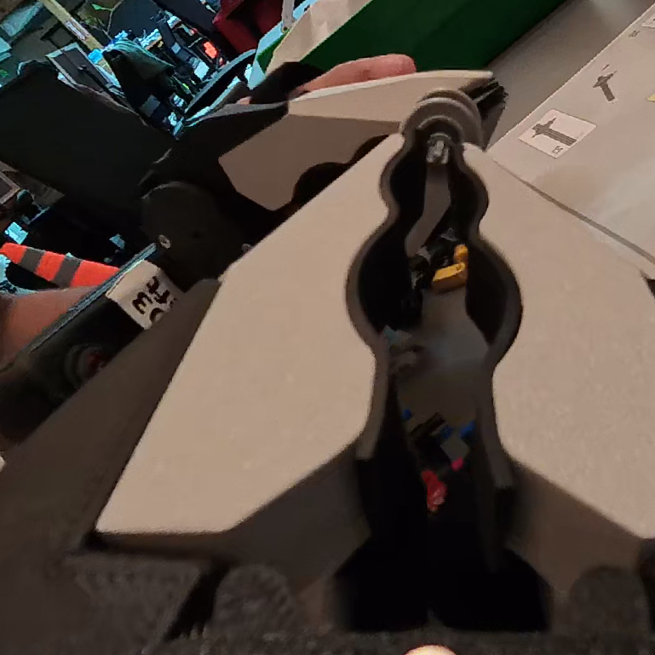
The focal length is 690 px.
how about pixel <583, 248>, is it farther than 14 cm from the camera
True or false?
false
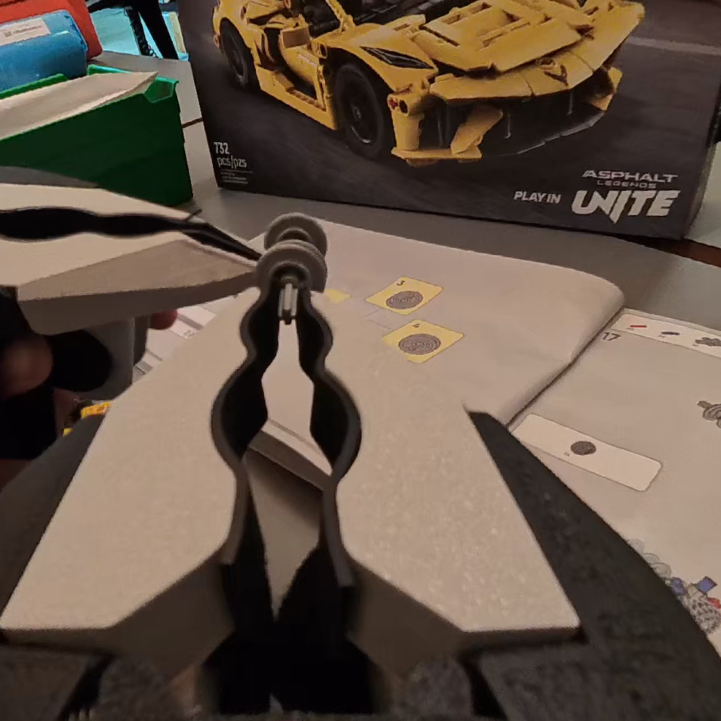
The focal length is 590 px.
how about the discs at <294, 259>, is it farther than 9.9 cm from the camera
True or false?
true
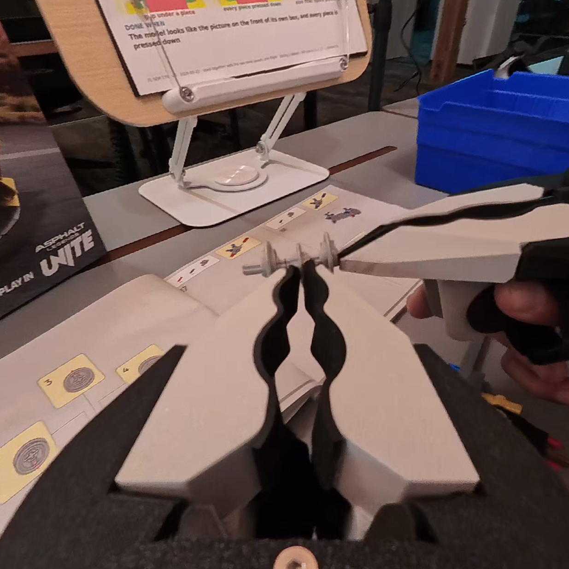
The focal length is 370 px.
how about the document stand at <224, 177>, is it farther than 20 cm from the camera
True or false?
true
